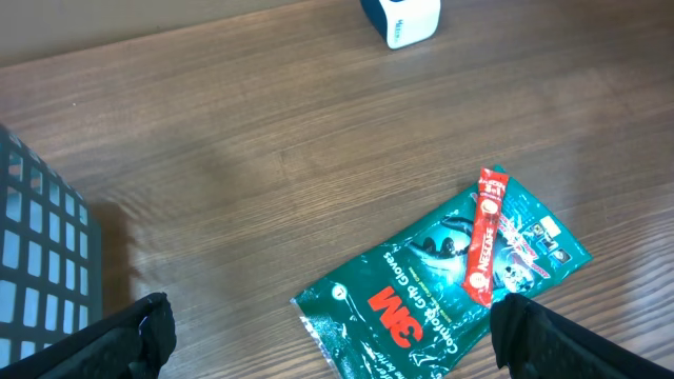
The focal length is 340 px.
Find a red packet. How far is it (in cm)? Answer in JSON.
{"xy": [478, 283], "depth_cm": 34.3}
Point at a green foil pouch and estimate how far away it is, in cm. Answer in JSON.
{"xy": [394, 320], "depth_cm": 32.8}
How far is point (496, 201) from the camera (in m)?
0.38
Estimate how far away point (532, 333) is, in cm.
8.1
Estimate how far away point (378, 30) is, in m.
0.53
